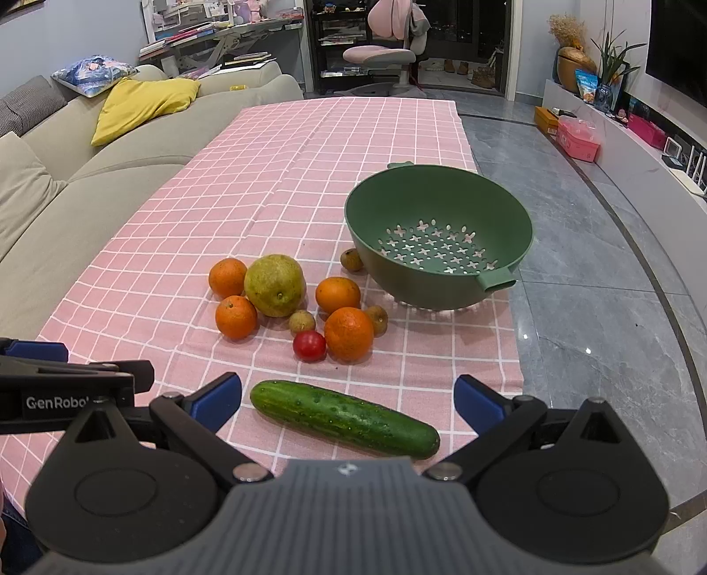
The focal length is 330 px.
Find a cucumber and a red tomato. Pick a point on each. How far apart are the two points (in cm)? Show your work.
Cucumber: at (357, 422), depth ≈ 23.0 cm
Red tomato: at (310, 344), depth ≈ 29.7 cm
Offset in the image plane ≈ 6.4 cm
Depth offset = 29.7 - 23.0 = 6.7 cm
Distance = sqrt(offset in the image plane^2 + depth offset^2) = sqrt(6.4^2 + 6.7^2) = 9.3 cm
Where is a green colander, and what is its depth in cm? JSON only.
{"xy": [440, 236], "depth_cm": 41.3}
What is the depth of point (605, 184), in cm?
128.1
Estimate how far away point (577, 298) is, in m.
0.832
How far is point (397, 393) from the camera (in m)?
0.279
